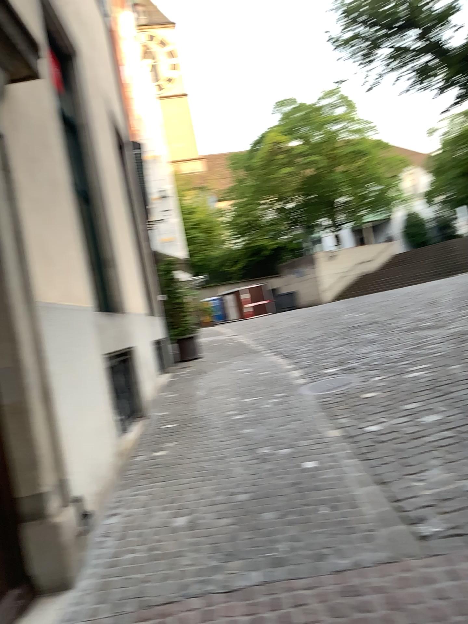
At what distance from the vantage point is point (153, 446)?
4.99 m

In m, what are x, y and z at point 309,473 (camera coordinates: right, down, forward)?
(0.52, 1.13, 3.62)

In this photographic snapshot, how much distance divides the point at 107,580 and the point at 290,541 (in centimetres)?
98

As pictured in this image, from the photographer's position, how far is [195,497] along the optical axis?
357 centimetres

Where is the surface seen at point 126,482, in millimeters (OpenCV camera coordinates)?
(-854, 1362, 4117)

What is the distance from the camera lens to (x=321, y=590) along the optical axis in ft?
7.58

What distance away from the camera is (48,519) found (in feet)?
8.94

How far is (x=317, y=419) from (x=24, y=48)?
3690mm

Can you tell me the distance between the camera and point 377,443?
3.93 metres

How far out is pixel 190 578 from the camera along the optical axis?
2.61m

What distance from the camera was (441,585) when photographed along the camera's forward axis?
2.19 meters

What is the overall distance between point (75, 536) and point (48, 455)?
453 mm

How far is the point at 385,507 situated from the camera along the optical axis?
294cm

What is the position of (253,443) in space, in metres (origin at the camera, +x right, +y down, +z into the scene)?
(0.16, 1.14, 4.47)

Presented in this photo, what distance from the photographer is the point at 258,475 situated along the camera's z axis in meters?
3.75
